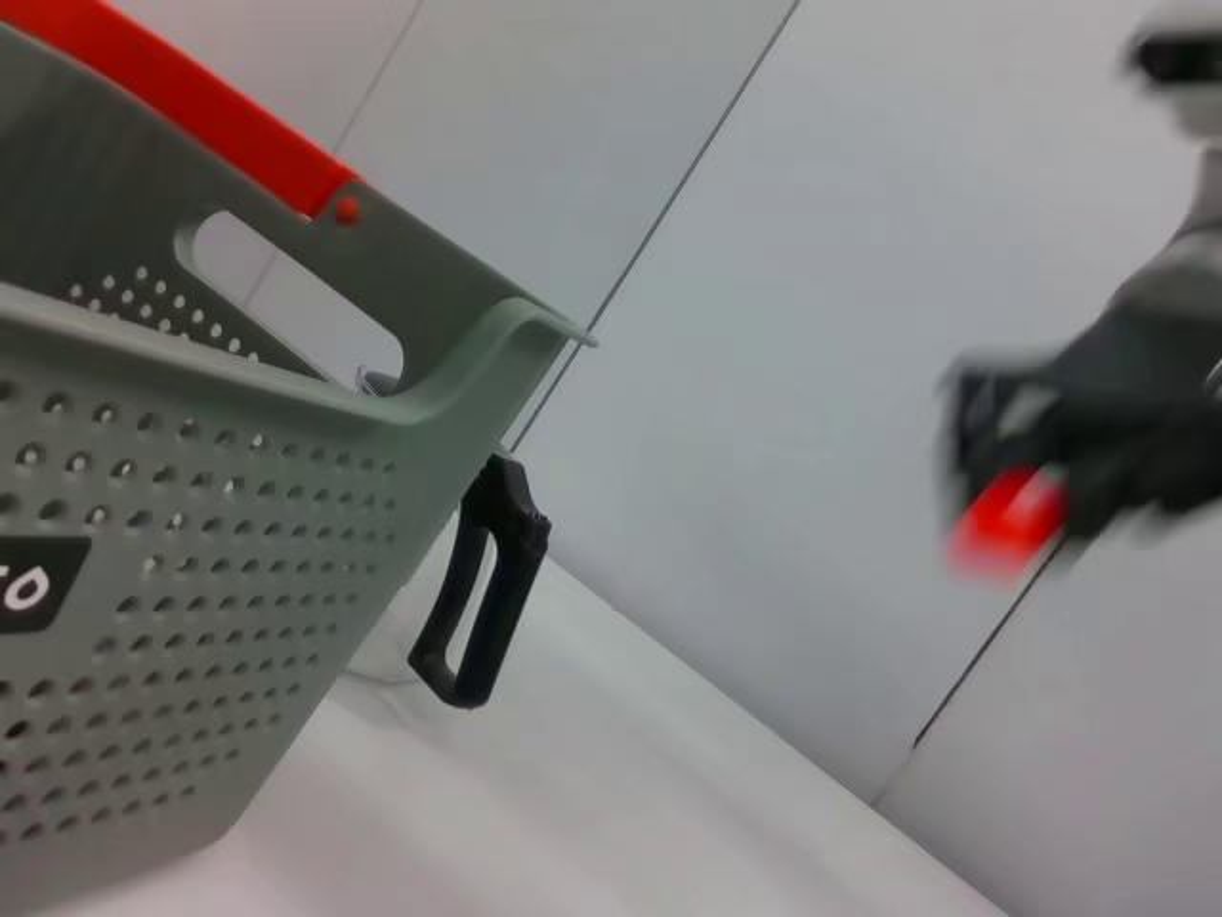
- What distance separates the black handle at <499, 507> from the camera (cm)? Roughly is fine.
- 50 cm
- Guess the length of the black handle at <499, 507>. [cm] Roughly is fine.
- 11 cm
